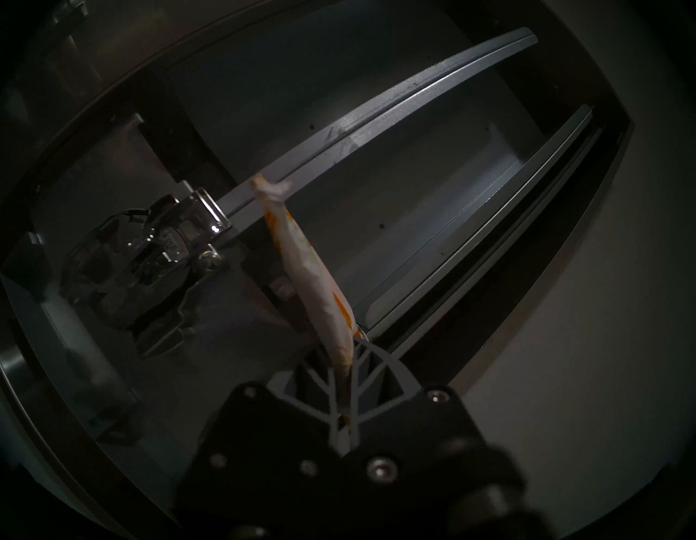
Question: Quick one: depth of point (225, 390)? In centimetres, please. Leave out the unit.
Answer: 14.2

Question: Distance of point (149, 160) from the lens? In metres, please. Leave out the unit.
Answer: 0.145

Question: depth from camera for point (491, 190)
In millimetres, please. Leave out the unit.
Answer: 295

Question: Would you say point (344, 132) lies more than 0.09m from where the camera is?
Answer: Yes.

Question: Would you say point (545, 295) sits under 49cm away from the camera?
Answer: Yes.

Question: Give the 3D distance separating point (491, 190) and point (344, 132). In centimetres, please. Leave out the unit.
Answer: 21.0

